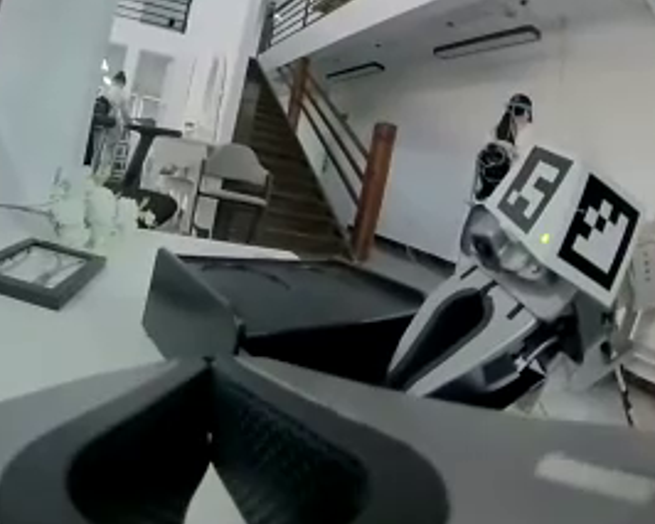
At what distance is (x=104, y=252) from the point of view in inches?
18.65

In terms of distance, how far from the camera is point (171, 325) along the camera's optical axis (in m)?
0.28

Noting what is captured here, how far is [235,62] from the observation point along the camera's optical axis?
2.52 meters

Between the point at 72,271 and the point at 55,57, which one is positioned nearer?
the point at 72,271

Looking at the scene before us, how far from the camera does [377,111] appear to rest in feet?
15.88

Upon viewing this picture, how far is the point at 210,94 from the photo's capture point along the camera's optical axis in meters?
2.85

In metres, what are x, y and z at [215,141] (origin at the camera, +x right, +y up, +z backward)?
(-0.851, 0.937, -2.691)

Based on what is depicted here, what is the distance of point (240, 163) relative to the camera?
8.479ft

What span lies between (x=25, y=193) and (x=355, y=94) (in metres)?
5.25

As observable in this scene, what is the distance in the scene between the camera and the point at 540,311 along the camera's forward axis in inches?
9.08

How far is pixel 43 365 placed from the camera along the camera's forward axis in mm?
216

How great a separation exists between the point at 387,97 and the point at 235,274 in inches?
195.99

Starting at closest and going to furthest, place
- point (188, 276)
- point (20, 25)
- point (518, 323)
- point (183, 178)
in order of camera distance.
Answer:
point (518, 323)
point (188, 276)
point (20, 25)
point (183, 178)

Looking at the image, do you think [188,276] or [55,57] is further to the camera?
[55,57]

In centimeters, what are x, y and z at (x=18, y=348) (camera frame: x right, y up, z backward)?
(-22.1, -7.8, -21.7)

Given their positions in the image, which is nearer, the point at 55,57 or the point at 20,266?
the point at 20,266

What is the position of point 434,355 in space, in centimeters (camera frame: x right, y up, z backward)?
(8.2, -7.2, -29.7)

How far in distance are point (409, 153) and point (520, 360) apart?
453.9 centimetres

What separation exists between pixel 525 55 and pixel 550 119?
697mm

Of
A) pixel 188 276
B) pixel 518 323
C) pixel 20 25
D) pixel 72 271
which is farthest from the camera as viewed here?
pixel 20 25

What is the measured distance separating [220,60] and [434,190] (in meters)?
2.71

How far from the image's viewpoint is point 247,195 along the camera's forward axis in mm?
2666

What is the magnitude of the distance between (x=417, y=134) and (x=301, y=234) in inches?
78.89
